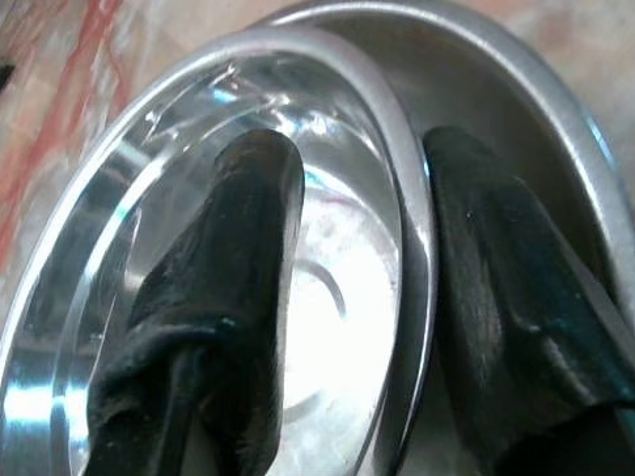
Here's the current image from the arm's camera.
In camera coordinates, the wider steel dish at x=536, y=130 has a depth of 10.5 centimetres.
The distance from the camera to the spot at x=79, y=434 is 16.3 centimetres.
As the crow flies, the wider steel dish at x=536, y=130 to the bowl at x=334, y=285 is 6.5 centimetres.
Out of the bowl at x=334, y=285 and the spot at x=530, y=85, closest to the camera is the spot at x=530, y=85.
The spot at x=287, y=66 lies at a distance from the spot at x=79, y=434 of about 12.7 centimetres.
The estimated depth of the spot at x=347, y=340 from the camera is 13.4 centimetres.
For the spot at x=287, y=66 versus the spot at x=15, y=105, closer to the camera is the spot at x=287, y=66.
